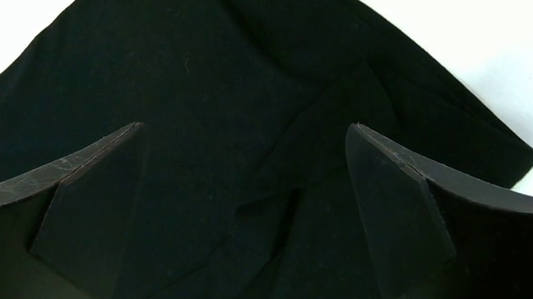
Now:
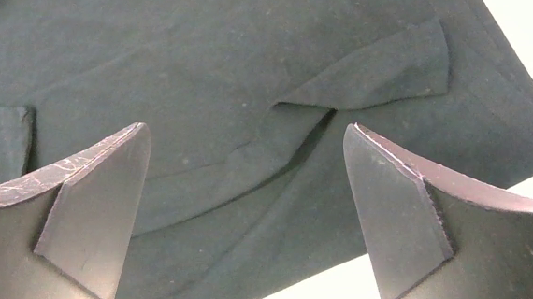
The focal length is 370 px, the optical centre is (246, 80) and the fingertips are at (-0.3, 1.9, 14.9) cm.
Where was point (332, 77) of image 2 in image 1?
[286, 149]
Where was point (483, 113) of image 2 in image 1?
[441, 143]
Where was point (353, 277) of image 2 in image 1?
out of view
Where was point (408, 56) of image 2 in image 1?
[350, 108]
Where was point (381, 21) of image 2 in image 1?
[313, 81]
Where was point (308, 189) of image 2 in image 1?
[297, 272]
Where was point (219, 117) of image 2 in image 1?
[189, 216]
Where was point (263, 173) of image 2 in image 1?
[250, 272]
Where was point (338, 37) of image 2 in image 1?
[279, 107]
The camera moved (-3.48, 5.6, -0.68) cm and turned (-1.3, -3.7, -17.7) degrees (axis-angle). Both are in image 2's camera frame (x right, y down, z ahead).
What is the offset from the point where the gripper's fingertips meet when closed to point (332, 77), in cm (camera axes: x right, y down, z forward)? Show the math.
Match in image 1: (286, 149)
Lens distortion: small
Corrected for the turn = (286, 149) rotated by (1.3, 3.7, 17.7) degrees = (288, 154)
Parallax in y = 154 - 77 = 77 px
Pixels from centre = 154 - 80 = 74 px
Depth = (focal length * move down - pixels from centre * move ahead) / parallax = (370 * 5.6 - 74 * (-0.68)) / 77 = (2072 - (-50.32)) / 77 = 2122.32 / 77 = 27.6 cm
Right of the camera = (x - centre x) * depth / focal length = (332 - 246) * 27.6 / 370 = 6.4 cm
Down from the camera = (y - centre y) * depth / focal length = (77 - 80) * 27.6 / 370 = -0.2 cm
From the fingertips = (right, down, depth) - fingertips = (6.4, -0.2, 27.6) - (-0.3, 1.9, 14.9) = (6.7, -2.1, 12.7) cm
Between the fingers? no
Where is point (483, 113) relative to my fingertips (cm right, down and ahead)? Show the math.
Match in image 1: (441, 143)
Lens distortion: small
Corrected for the turn = (441, 143) rotated by (1.3, 3.7, 17.7) degrees = (443, 198)
Parallax in y = 198 - 113 = 85 px
Pixels from centre = 198 - 80 = 118 px
Depth = (focal length * move down - pixels from centre * move ahead) / parallax = (370 * 5.6 - 118 * (-0.68)) / 85 = (2072 - (-80.24)) / 85 = 2152.24 / 85 = 25.3 cm
Right of the camera: about 16.5 cm
Down from the camera: about 2.3 cm
From the fingertips = (right, down, depth) - fingertips = (16.5, 2.3, 25.3) - (-0.3, 1.9, 14.9) = (16.8, 0.4, 10.4) cm
Between the fingers? no
